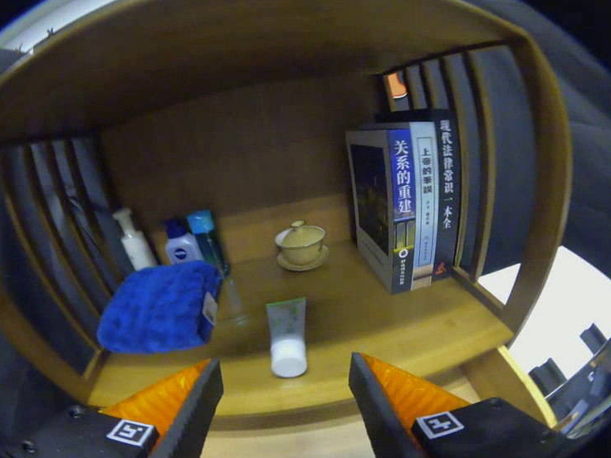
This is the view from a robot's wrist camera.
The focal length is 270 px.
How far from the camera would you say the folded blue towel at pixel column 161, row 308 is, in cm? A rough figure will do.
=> Estimated at 33 centimeters.
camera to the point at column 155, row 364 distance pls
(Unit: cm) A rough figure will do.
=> I'd say 29 centimeters.
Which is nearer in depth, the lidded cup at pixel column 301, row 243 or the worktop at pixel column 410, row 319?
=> Looks like the worktop.
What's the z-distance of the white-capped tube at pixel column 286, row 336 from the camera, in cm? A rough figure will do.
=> I'd estimate 29 centimeters.
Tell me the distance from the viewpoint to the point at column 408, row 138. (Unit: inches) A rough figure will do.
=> Somewhere near 12 inches.
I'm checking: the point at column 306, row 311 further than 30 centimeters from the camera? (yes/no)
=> yes
